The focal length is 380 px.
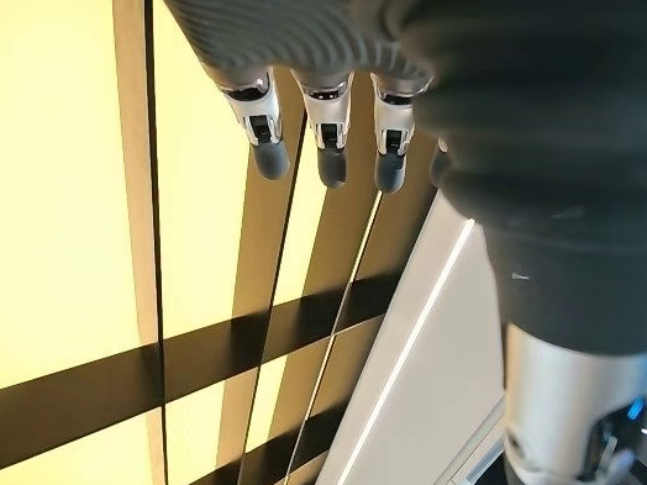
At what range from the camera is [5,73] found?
0.554m

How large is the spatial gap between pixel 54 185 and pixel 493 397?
1.041m

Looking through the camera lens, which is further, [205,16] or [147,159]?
[147,159]

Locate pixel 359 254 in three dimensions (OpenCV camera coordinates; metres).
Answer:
(0.105, 0.036, 1.099)

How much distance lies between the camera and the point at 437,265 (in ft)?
3.373

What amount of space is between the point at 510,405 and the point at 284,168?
5.28 inches

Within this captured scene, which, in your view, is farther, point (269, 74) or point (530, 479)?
point (269, 74)

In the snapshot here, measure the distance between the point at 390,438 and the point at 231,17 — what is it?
4.717ft

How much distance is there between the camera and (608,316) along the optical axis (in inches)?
2.34

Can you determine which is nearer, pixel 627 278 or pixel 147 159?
pixel 627 278

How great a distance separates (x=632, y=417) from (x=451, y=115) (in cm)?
6.5

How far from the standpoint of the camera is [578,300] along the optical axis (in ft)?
0.199

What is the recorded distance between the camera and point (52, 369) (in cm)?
87.0

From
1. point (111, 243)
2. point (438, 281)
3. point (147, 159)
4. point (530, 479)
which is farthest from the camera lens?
point (438, 281)

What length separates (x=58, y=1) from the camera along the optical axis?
537 millimetres

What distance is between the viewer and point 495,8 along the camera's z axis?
0.166 feet

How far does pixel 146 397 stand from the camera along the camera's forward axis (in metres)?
0.893

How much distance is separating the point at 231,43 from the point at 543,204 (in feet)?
0.246

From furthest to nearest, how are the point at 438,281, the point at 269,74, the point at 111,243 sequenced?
the point at 438,281 → the point at 111,243 → the point at 269,74

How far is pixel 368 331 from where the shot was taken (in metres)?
1.332

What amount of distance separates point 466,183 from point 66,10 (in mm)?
668

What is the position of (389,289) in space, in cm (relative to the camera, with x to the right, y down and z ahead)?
(22.7, 16.1, 129.8)

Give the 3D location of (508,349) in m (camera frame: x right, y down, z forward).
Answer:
(0.038, 0.022, 0.075)
